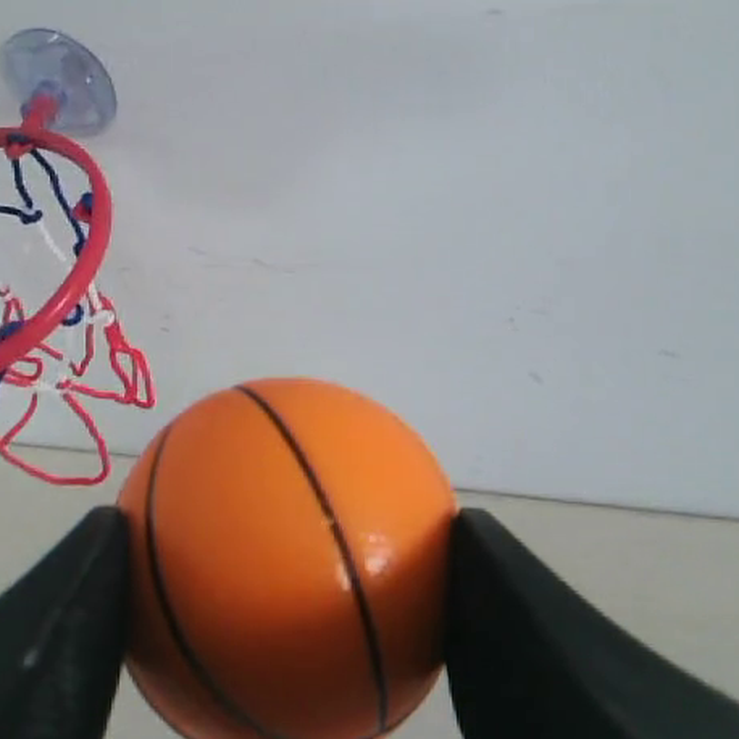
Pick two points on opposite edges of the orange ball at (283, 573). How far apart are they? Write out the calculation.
Real size ≈ 4.3 cm
Endpoints: (134, 583), (445, 564)
Size in the image = √((445 − 134)² + (583 − 564)²) = 312 px
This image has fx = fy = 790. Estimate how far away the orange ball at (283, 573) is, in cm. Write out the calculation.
Distance from the camera = focal length × real size / size in the image = 790 × 4.3 / 312 = 10.9 cm
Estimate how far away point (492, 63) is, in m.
0.218
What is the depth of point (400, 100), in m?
0.234
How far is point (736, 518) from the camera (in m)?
0.352
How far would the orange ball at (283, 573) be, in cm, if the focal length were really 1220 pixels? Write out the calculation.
Distance from the camera = focal length × real size / size in the image = 1220 × 4.3 / 312 = 16.8 cm
